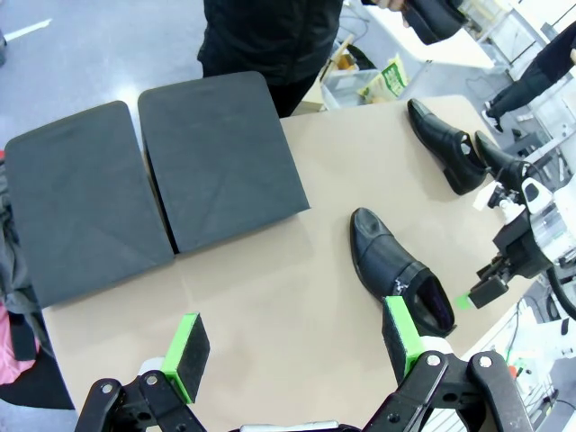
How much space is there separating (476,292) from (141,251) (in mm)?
468

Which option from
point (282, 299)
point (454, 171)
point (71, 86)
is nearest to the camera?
point (282, 299)

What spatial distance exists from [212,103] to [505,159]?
75.7 centimetres

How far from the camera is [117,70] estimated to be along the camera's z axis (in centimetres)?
161.1

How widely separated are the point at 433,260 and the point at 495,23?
3844 millimetres

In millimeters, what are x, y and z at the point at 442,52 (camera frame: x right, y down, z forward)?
(553, -611, 990)

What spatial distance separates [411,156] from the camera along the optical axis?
716mm

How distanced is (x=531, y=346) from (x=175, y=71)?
2.101 metres

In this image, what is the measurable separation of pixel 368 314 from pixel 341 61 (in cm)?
181.8

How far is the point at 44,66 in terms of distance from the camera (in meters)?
1.470

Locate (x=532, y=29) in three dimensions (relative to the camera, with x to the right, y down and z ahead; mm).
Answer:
(2925, -2313, 2644)

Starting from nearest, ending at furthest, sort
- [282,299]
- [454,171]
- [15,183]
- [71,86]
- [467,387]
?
[467,387] < [15,183] < [282,299] < [454,171] < [71,86]

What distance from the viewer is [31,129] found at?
1.326 meters

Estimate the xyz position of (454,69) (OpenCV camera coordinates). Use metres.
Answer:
(1.604, -1.478, 2.683)

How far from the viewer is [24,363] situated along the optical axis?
66.2cm

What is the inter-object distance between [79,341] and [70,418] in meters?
1.031

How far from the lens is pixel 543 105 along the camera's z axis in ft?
9.258

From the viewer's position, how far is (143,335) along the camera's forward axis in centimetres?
42.7

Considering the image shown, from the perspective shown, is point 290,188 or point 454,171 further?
point 454,171

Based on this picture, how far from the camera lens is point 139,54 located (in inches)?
66.75

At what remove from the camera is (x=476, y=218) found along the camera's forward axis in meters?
0.712

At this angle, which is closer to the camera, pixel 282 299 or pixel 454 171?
pixel 282 299
